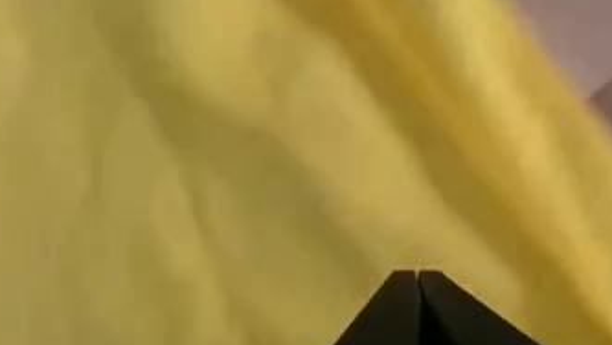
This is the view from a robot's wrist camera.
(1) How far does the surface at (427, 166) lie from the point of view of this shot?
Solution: About 5.7 inches.
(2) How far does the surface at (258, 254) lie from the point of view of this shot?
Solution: About 5.5 inches.
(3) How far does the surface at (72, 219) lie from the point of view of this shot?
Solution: About 5.7 inches.
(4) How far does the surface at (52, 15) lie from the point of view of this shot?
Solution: About 6.3 inches.
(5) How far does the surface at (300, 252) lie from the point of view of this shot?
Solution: About 5.5 inches.
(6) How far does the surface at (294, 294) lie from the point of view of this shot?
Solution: About 5.4 inches.
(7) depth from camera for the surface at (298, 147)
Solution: About 5.8 inches.
